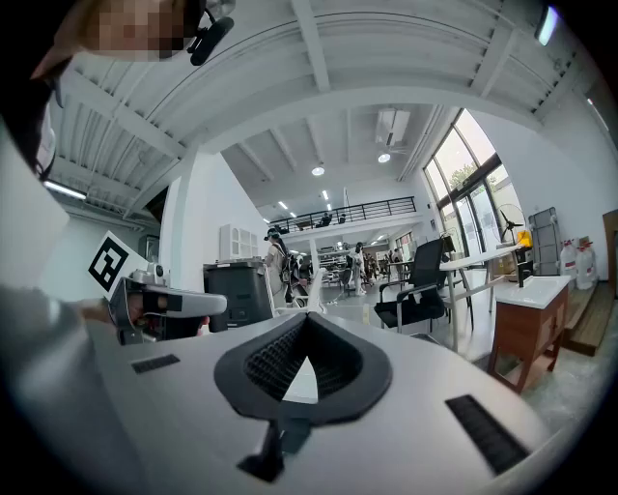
As for the spot at (361, 131) and the spot at (323, 180), the farther away is the spot at (323, 180).
The z-distance from the camera to the spot at (254, 304) is 1.2m.
The spot at (254, 304) lies at a distance from the spot at (403, 144) of about 6.9m.
In this image, the depth of the spot at (357, 113) is roughly 3.8m.
The spot at (255, 166) appears at a camera distance of 5.6m.
The spot at (407, 136) lies at roughly 4.2m from the camera.
From where the picture was taken, the spot at (403, 144) is about 4.5m away.
The Euclidean distance from the spot at (255, 166) to the spot at (323, 180) measures 3.1m.
